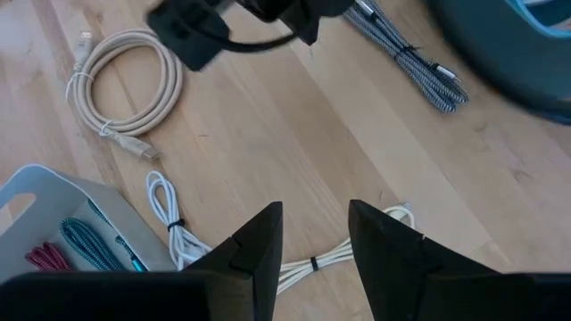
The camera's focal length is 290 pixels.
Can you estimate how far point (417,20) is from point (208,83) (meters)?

0.234 m

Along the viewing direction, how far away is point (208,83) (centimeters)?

32.5 cm

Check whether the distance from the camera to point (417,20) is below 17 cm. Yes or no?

No

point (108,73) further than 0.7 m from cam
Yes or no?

No

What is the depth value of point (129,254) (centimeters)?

28.4 cm

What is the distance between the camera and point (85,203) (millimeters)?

312 mm

